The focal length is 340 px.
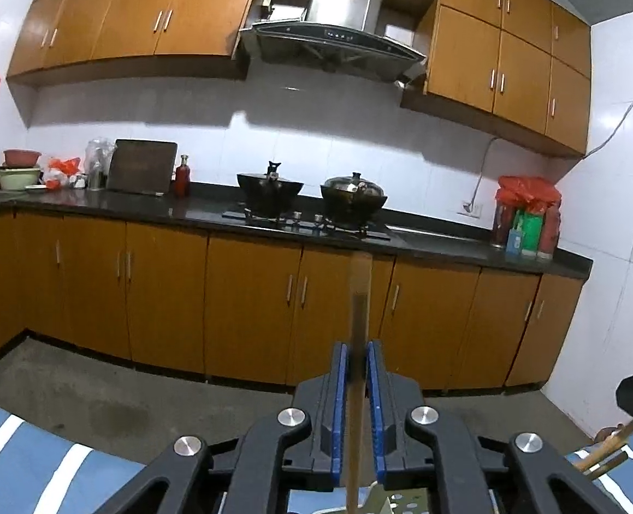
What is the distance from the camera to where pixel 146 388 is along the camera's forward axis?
1.344 meters

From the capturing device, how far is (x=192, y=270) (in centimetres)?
133.3

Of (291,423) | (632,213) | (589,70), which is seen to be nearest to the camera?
(291,423)

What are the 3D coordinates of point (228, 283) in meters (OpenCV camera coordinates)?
(-0.364, 0.107, 1.357)

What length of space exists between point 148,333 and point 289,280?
0.718 m

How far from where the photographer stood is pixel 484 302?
1.452 m

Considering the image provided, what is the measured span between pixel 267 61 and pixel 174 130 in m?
0.655

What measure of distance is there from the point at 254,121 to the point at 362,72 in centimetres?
65.8

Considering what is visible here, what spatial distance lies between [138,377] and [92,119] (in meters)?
1.577

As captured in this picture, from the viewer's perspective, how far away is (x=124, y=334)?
1388 millimetres

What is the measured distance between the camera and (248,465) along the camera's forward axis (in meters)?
0.062

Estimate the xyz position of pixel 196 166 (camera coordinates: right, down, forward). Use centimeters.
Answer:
(-69.2, -51.4, 178.8)

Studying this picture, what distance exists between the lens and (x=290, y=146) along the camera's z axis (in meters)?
1.801

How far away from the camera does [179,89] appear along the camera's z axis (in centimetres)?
168.8

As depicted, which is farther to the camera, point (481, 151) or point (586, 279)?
point (481, 151)

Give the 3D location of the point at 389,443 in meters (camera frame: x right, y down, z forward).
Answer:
(0.016, 0.045, 0.070)

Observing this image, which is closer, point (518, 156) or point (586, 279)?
point (586, 279)

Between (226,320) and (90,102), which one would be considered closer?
(226,320)

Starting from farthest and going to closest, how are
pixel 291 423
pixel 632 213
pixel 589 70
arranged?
pixel 589 70 > pixel 632 213 > pixel 291 423

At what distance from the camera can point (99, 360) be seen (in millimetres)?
1433

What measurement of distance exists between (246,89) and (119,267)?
1160 mm

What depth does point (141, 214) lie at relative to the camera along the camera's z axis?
1.269 m

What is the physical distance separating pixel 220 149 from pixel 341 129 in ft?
2.260
